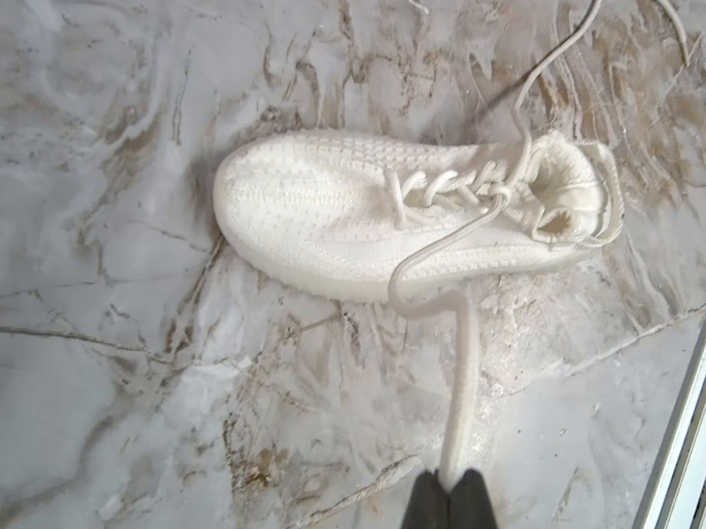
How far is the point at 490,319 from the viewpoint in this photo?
0.297 metres

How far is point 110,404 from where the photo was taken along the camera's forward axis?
10.66 inches

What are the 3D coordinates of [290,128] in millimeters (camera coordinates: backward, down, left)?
(-289, -77, 35)

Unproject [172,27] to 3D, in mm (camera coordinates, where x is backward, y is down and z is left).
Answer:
(-285, -128, 99)

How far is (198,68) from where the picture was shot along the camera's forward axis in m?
0.285

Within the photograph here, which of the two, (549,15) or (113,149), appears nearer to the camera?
(113,149)

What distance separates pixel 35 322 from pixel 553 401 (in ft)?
0.976

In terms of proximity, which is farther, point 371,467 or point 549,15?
point 549,15

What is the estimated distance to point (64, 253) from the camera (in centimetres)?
27.3

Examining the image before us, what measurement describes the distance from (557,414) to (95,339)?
274 millimetres

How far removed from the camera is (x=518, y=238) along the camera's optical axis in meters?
0.253

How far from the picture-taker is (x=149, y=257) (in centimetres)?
27.7

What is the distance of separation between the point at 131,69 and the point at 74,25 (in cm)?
3.4

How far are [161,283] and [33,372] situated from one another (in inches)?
2.61

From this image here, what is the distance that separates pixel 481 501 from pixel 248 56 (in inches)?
10.71

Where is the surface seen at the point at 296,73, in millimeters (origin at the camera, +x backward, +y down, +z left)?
(-292, -110, 32)

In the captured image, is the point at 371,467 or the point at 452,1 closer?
the point at 371,467

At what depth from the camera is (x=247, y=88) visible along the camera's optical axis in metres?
0.288

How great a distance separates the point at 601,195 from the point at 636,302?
4.39 inches

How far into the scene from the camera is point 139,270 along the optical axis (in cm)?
27.6

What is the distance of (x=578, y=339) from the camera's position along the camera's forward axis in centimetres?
30.4
